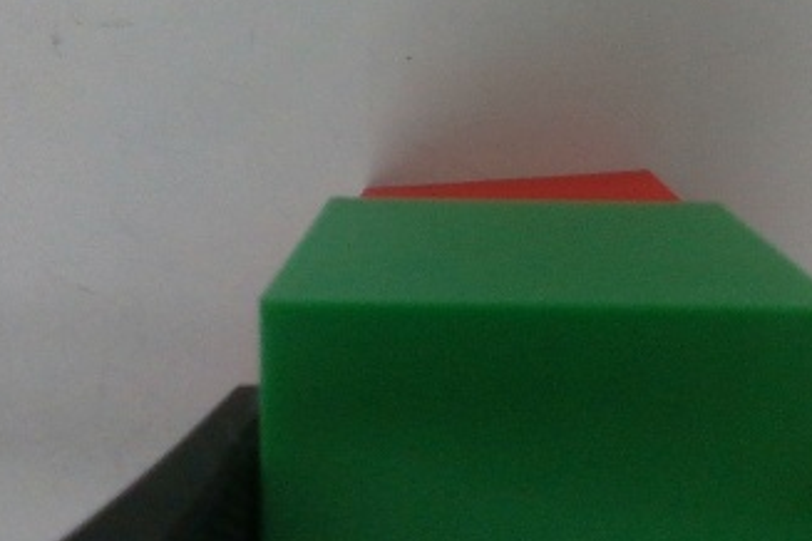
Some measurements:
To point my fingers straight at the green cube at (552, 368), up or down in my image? up
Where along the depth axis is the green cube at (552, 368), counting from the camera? approx. 10.8 cm
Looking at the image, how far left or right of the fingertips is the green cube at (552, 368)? right by 0.1 cm
